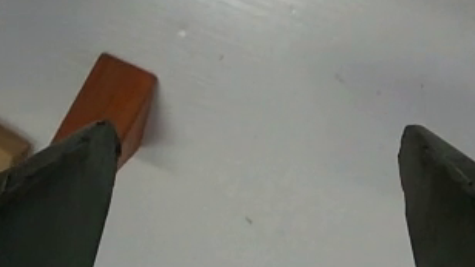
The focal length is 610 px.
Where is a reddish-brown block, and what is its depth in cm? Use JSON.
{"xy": [116, 94], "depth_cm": 27.5}
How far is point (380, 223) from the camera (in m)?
0.275
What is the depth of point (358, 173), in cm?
26.8
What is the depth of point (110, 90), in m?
0.276
